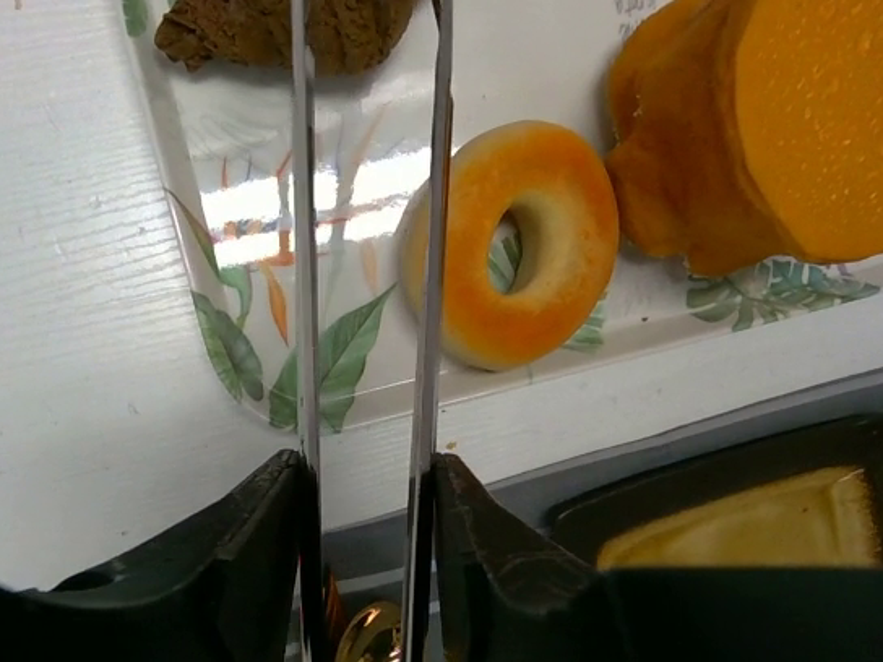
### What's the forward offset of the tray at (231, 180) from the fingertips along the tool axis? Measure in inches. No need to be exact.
Roughly 6 inches.

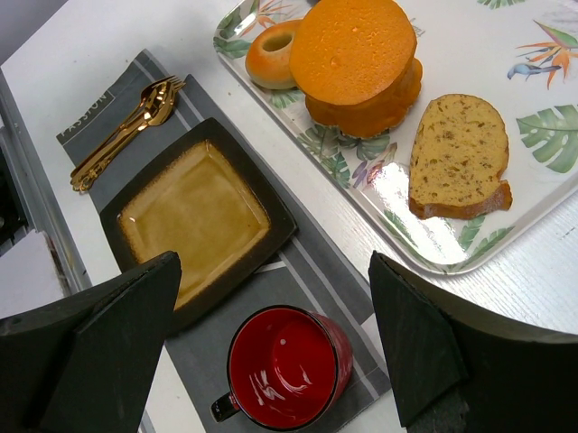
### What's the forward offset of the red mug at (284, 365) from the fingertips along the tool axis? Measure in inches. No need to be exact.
Roughly 1 inch.

